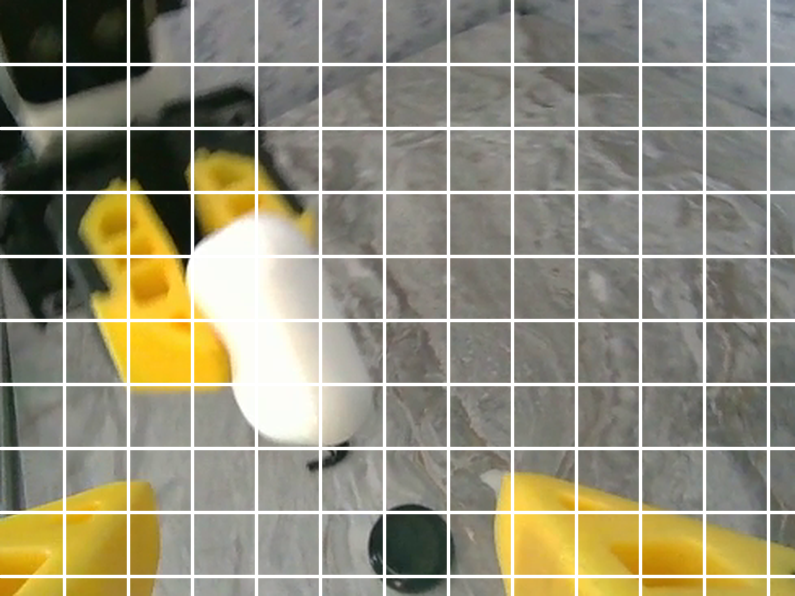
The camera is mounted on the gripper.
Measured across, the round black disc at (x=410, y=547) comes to 4.9 cm.
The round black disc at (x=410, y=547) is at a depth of 35.8 cm.
